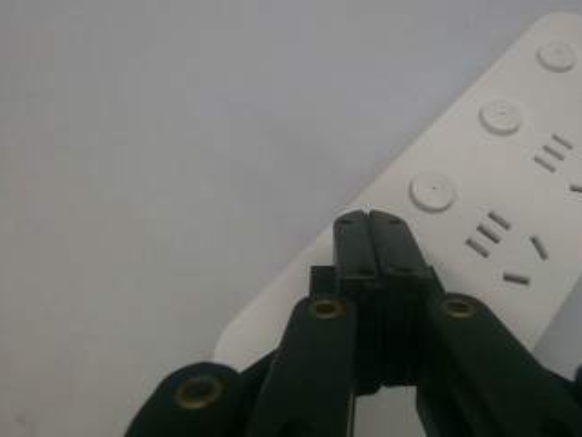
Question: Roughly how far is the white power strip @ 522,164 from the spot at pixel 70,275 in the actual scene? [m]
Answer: 0.177 metres

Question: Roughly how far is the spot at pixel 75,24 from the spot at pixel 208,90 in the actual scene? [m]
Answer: 0.091 metres

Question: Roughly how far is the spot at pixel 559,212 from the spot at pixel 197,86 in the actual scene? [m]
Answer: 0.169 metres

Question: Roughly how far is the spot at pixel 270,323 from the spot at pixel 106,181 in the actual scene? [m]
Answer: 0.107 metres

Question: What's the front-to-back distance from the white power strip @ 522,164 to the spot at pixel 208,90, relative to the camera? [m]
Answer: 0.064 metres

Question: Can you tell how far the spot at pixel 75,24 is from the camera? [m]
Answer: 0.225 metres

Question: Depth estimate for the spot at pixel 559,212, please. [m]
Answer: 0.127 metres

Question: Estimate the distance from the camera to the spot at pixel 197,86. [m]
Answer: 0.202 metres

